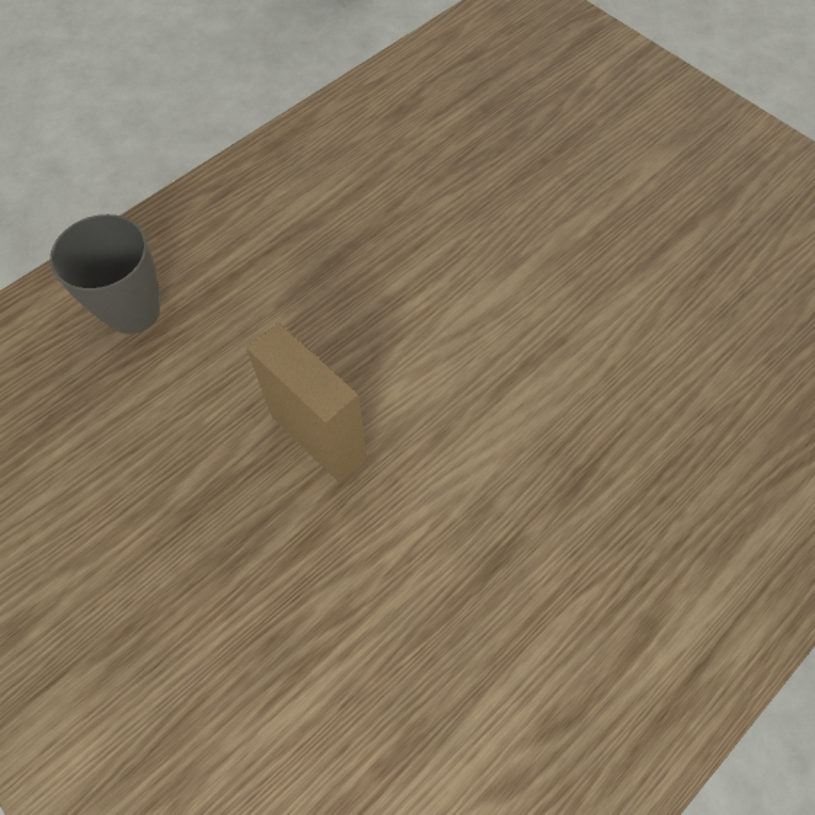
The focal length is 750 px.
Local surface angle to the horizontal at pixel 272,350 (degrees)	0
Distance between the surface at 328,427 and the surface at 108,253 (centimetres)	29.9
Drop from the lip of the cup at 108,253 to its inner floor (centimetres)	8.7
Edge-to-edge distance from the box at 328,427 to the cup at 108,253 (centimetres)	13.8
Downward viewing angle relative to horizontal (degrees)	63
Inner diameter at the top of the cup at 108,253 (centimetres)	7.5
